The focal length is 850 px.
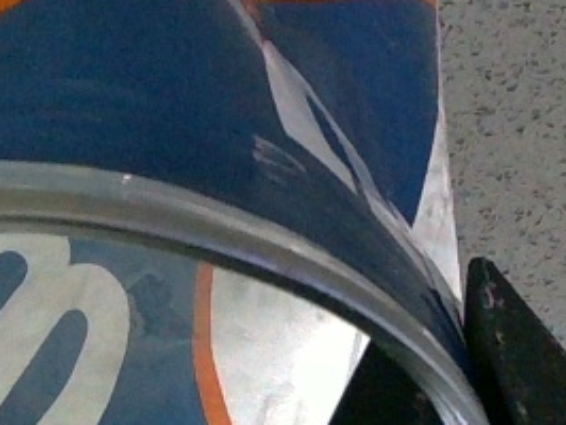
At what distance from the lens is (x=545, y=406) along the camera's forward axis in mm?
74

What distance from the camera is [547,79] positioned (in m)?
0.262

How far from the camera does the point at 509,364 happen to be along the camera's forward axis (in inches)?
3.08

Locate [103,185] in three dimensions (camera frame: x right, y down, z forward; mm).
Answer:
(-13, -2, 66)

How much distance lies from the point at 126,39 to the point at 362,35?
5.1cm

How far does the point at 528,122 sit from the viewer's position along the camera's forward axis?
271 millimetres

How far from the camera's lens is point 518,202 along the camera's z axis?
0.288 metres

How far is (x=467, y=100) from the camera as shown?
272 mm

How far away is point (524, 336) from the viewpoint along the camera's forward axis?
0.270 ft

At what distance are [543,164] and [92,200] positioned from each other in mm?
236

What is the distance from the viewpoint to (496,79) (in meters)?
0.266

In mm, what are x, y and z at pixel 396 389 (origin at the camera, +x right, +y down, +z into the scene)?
(10, 15, 76)

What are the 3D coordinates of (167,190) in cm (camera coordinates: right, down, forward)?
(-0.9, -0.2, 6.7)

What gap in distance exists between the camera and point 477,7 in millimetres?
255
